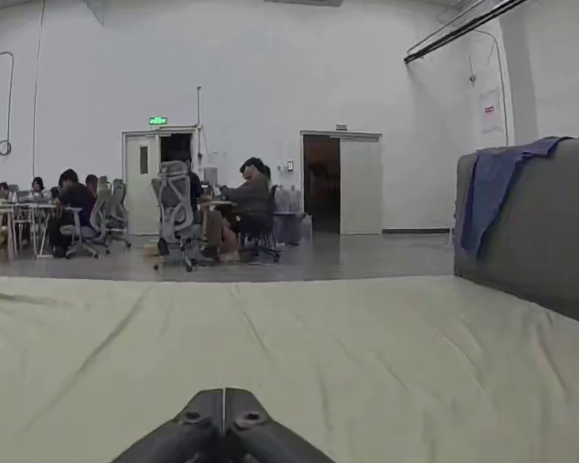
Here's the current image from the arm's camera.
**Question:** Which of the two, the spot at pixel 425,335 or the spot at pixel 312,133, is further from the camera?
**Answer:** The spot at pixel 312,133.

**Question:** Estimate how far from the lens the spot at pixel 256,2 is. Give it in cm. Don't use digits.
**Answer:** Six hundred eighty-six centimetres.

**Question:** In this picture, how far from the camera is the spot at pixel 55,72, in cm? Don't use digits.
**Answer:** Six hundred twenty centimetres.

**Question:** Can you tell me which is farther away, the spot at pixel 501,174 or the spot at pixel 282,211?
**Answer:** The spot at pixel 282,211.

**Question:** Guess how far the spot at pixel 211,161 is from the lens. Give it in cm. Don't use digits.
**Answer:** Seven hundred centimetres.

